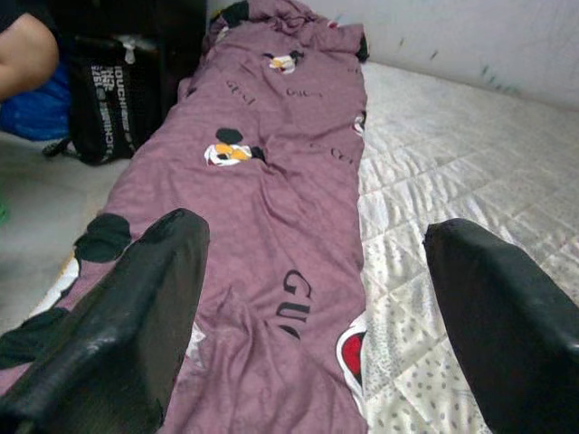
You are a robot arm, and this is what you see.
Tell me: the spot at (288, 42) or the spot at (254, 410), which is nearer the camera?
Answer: That would be the spot at (254, 410).
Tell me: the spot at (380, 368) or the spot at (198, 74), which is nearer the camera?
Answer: That would be the spot at (380, 368).
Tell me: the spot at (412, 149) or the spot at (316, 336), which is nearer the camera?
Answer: That would be the spot at (316, 336).
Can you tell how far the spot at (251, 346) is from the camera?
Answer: Around 38.9 cm.
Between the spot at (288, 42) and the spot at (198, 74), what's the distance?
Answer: Just about 31.0 cm.
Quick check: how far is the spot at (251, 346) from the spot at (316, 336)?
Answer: I'd say 9.6 cm.
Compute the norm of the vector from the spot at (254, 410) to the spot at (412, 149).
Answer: Looks like 72.9 cm.
